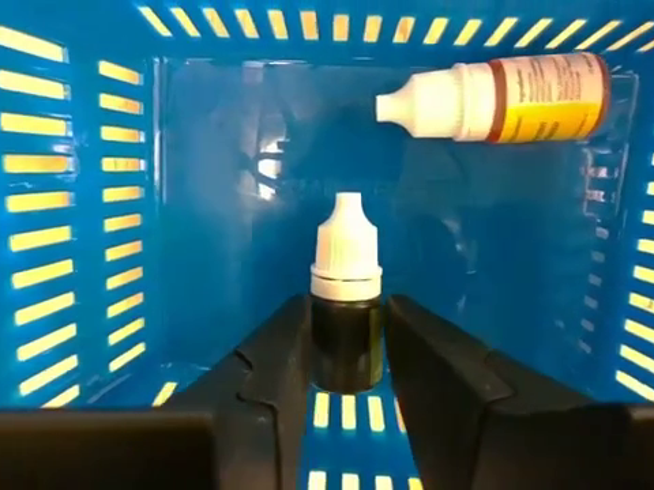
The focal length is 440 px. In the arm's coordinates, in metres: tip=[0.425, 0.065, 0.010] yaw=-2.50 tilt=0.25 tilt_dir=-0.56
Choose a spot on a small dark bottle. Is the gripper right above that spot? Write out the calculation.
Small dark bottle: at (346, 334)
Where the gripper would land: (358, 319)
Gap right in the picture ≈ -0.003 m
Gap up in the picture ≈ -0.003 m
Picture right, in the arm's axes = (cos(yaw), sin(yaw)) = (cos(-2.50), sin(-2.50)) = (-0.801, -0.598)
Picture up, in the arm's axes = (-sin(yaw), cos(yaw)) = (0.598, -0.801)
Move = gap right * picture right + gap up * picture up = -0.003 * (-0.801, -0.598) + (-0.003) * (0.598, -0.801) = (0.001, 0.004) m
Target = tip + move = (0.425, 0.065) + (0.001, 0.004) = (0.426, 0.069) m
Length of the move = sqrt(0.001^2 + 0.004^2) = 0.004 m
Lined up (within 0.02 m)? 0.004 < 0.02, so yes
